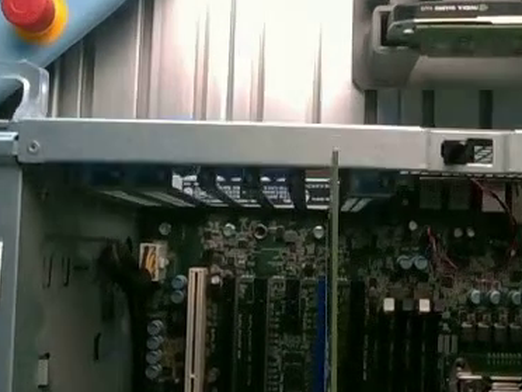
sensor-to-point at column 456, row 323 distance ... 34.2 cm
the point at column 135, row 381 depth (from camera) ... 35.5 cm
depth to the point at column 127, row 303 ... 34.9 cm
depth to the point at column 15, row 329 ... 22.1 cm
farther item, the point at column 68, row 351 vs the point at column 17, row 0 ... The point at column 17, row 0
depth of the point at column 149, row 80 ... 39.8 cm
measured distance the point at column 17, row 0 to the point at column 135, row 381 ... 24.5 cm
